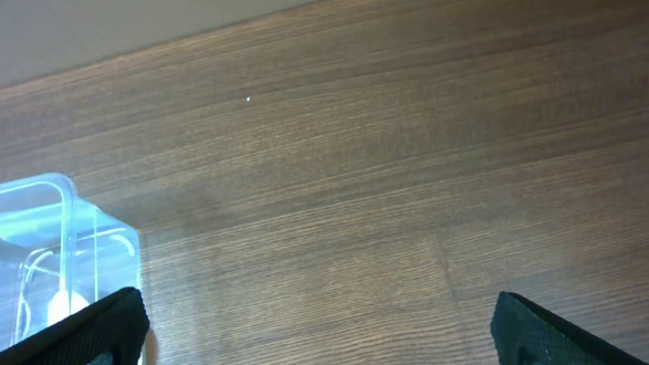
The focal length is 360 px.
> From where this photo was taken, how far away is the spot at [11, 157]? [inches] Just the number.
14.3
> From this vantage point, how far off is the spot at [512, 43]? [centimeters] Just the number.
36.5
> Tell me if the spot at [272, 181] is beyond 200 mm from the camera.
Yes
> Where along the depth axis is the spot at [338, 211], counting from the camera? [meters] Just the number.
0.316
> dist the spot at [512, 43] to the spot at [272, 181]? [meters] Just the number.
0.281
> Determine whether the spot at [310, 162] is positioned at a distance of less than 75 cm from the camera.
Yes
